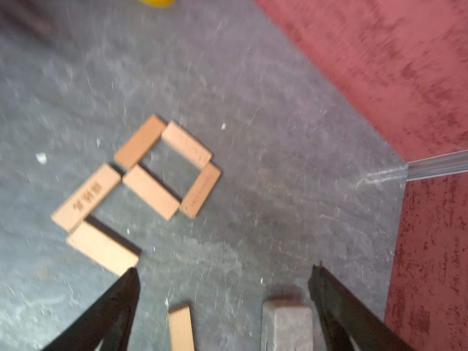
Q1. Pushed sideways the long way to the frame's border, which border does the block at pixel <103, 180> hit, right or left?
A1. right

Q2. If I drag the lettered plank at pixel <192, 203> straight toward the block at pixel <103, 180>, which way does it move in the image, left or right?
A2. left

